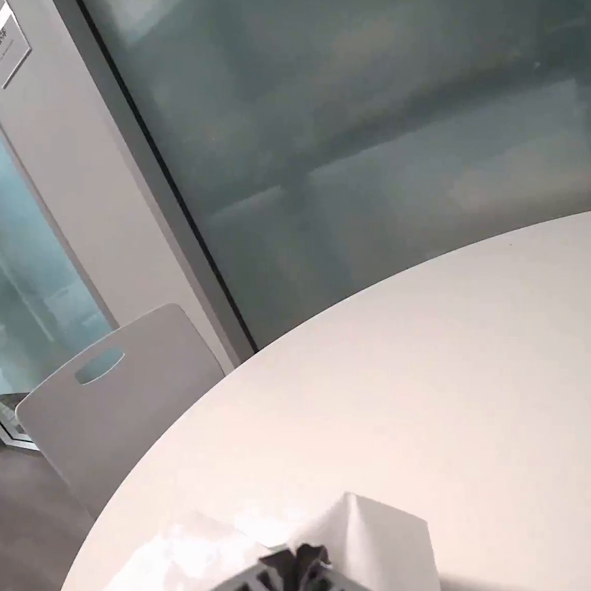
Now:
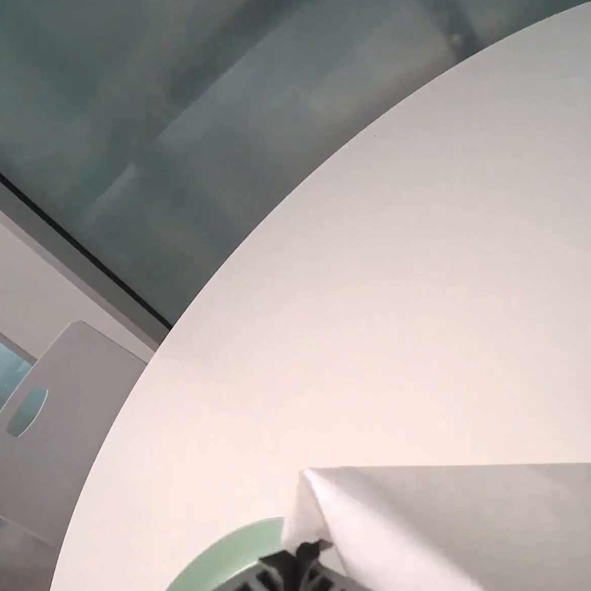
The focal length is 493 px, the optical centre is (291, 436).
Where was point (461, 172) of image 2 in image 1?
[581, 308]
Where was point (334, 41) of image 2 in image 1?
[499, 147]
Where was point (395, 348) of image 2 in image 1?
[484, 437]
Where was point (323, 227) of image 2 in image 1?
[439, 308]
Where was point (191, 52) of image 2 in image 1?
[370, 109]
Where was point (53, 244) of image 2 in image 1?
[176, 226]
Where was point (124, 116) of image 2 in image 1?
[287, 141]
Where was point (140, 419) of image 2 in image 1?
[217, 413]
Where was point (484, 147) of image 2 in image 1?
out of view
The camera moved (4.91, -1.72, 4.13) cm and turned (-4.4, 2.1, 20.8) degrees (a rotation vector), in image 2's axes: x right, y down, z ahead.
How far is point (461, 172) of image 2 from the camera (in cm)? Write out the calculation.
Same point in image 1: (581, 308)
Lens distortion: too large to triangulate
Depth by eye ≈ 41.9 cm
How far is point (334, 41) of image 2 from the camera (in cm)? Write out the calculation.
Same point in image 1: (499, 147)
Lens distortion: too large to triangulate
Depth by eye ≈ 70.1 cm
